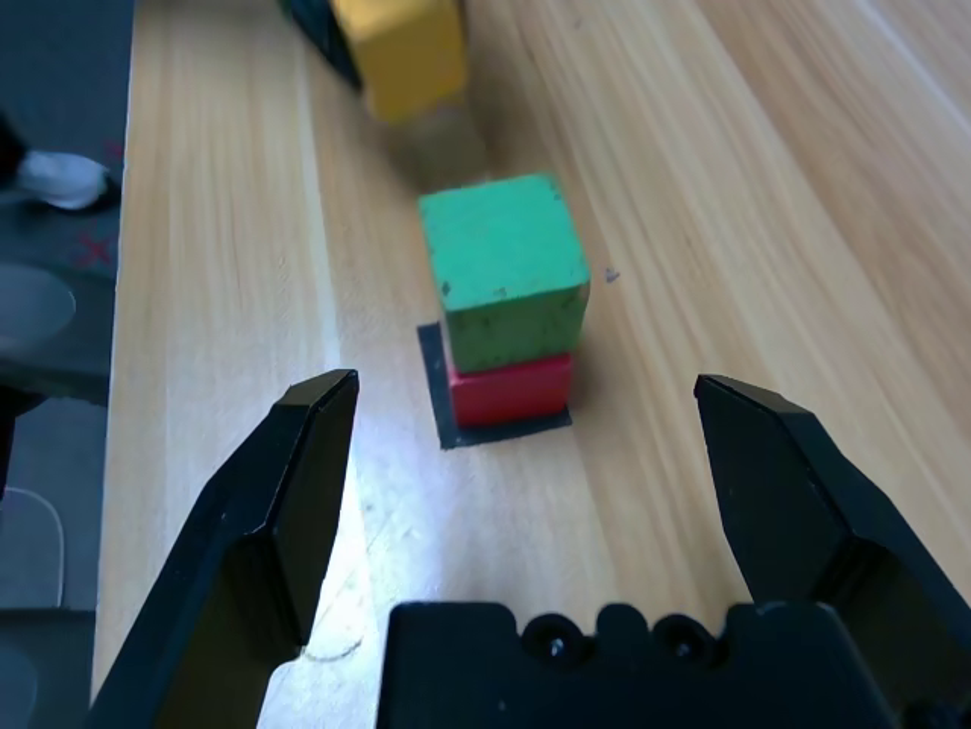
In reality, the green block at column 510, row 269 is 0.043 m wide.
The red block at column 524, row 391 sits 0.208 m from the camera.
